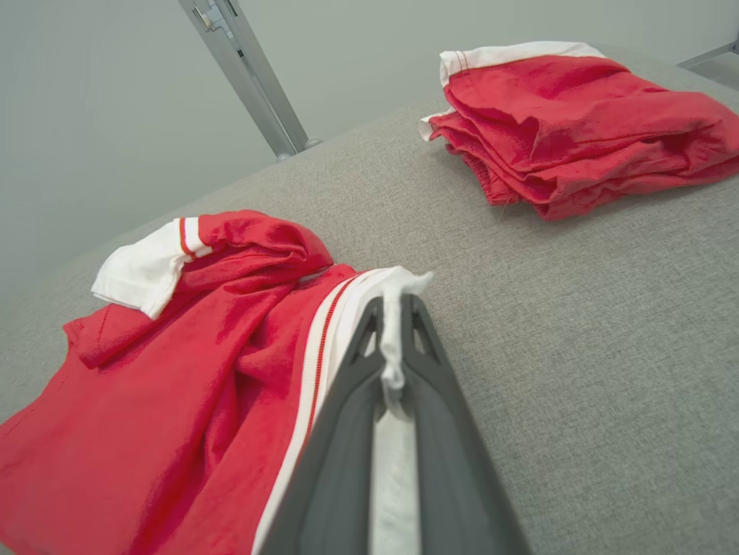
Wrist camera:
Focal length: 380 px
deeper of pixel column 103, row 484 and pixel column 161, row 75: pixel column 161, row 75
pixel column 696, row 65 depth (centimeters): 79.6
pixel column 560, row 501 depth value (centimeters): 15.3
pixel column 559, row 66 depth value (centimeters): 27.5
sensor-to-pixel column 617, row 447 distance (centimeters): 15.6
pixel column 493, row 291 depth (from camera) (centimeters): 21.8
